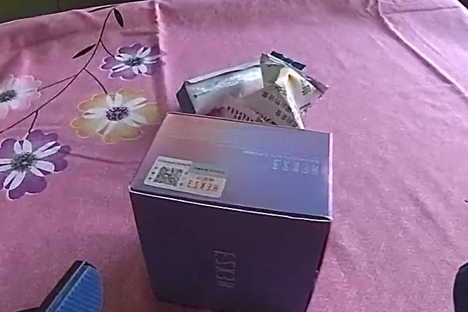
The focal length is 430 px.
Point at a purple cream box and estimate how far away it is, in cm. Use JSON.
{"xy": [231, 202], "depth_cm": 15.2}
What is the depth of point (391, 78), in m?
0.391
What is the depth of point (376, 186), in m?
0.275
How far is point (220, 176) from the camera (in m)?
0.162
